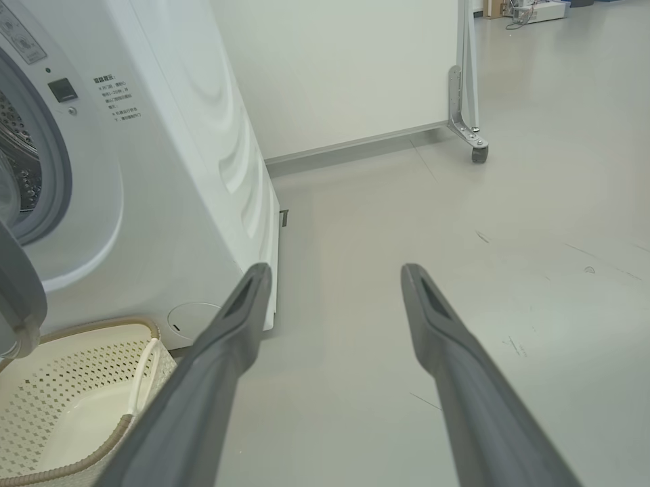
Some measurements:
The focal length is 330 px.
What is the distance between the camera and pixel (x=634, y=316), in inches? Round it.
Looks like 19 in.

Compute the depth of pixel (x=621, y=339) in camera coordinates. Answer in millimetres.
Close to 456 mm.

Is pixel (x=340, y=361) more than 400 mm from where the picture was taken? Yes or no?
Yes

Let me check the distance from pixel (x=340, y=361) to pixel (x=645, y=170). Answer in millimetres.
approx 821 mm

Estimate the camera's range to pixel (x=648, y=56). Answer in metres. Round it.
It's 1.33 m away.

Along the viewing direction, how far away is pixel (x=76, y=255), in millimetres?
Estimated at 453 mm.

